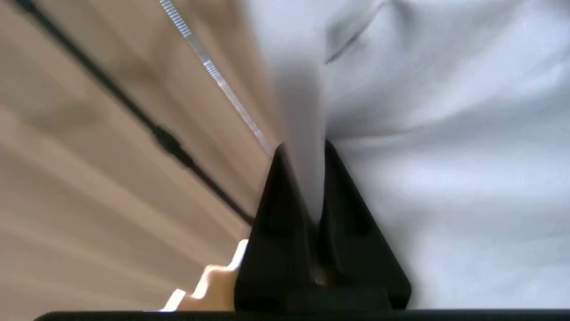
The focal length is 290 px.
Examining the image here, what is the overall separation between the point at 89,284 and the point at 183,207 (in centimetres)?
41.1

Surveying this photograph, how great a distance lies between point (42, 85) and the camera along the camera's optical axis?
53.9 cm

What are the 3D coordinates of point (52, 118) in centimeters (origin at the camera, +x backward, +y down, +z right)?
(-58.2, -8.4, -46.6)

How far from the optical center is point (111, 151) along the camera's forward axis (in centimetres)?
67.0

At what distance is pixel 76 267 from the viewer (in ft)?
2.774

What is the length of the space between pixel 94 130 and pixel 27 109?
0.381 ft

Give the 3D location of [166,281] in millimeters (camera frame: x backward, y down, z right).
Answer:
(-1068, 451, -431)

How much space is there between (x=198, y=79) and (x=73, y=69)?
0.239m

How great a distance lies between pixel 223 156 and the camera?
84.8 centimetres

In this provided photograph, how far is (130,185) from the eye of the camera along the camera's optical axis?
0.757 metres

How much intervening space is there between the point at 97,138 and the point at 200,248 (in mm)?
545

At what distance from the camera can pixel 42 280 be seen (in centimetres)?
82.7

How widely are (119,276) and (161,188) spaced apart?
1.310ft

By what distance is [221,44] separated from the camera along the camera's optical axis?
0.661 meters

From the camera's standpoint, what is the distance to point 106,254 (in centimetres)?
87.1

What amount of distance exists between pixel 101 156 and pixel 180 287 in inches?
26.97

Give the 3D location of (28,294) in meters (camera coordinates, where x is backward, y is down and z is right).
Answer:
(-0.838, 0.394, -0.739)

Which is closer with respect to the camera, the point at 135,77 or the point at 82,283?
the point at 135,77

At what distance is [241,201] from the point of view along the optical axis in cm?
100.2
